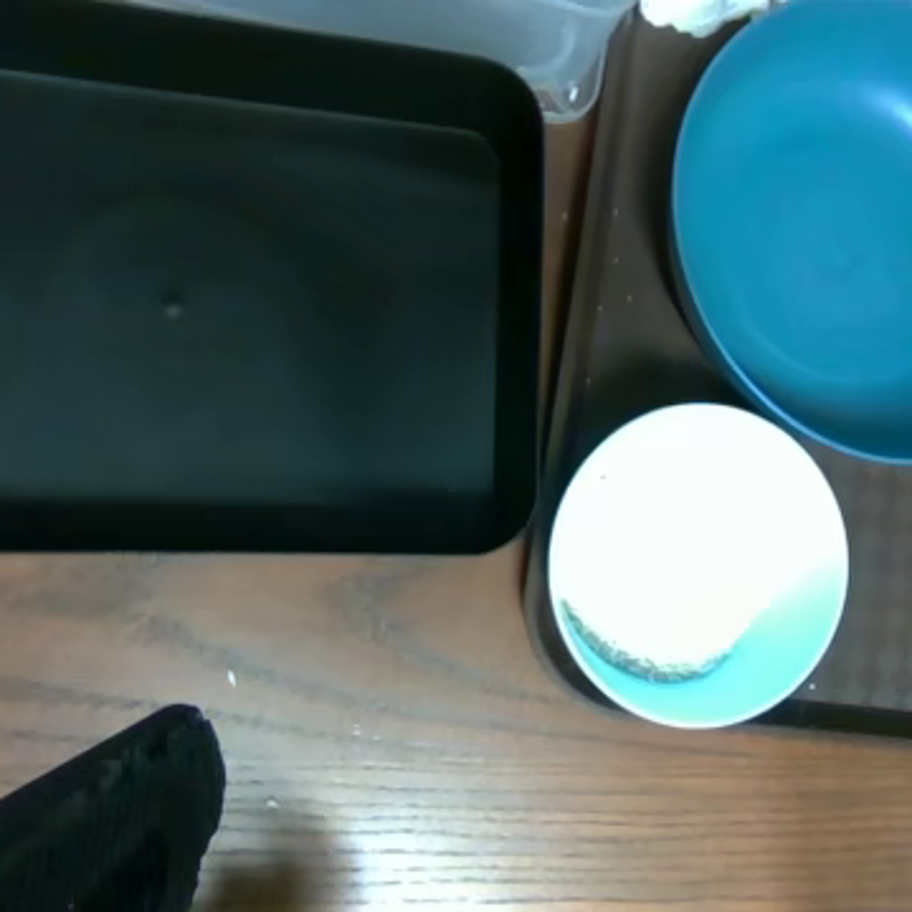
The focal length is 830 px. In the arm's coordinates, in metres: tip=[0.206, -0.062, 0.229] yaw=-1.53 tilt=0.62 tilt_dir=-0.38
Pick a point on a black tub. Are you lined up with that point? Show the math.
Black tub: pixel (140, 305)
Where the gripper would land if lowered straight down: (402, 601)
Offset right in the picture ≈ -0.100 m
Offset up in the picture ≈ 0.110 m
Picture right, in the arm's axes = (cos(yaw), sin(yaw)) = (cos(-1.53), sin(-1.53)) = (0.041, -0.999)
Picture up, in the arm's axes = (-sin(yaw), cos(yaw)) = (0.999, 0.041)
Move = offset right × picture right + offset up × picture up = -0.100 × (0.041, -0.999) + 0.110 × (0.999, 0.041) = (0.106, 0.104) m
New position = tip + move = (0.206, -0.062) + (0.106, 0.104) = (0.312, 0.042) m
Distance to move = √(0.106² + 0.104²) = 0.148 m
Lined up (within 0.02 m)? 0.148 ≥ 0.02, so no
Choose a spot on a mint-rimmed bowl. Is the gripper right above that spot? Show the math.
Mint-rimmed bowl: pixel (700, 563)
Where the gripper would land if lowered straight down: (402, 601)
Offset right in the picture ≈ 0.120 m
Offset up in the picture ≈ 0.015 m
Picture right, in the arm's axes = (cos(yaw), sin(yaw)) = (cos(-1.53), sin(-1.53)) = (0.041, -0.999)
Picture up, in the arm's axes = (-sin(yaw), cos(yaw)) = (0.999, 0.041)
Move = offset right × picture right + offset up × picture up = 0.120 × (0.041, -0.999) + 0.015 × (0.999, 0.041) = (0.020, -0.119) m
New position = tip + move = (0.206, -0.062) + (0.020, -0.119) = (0.226, -0.181) m
Distance to move = √(0.020² + (-0.119)²) = 0.121 m
Lined up (within 0.02 m)? 0.121 ≥ 0.02, so no
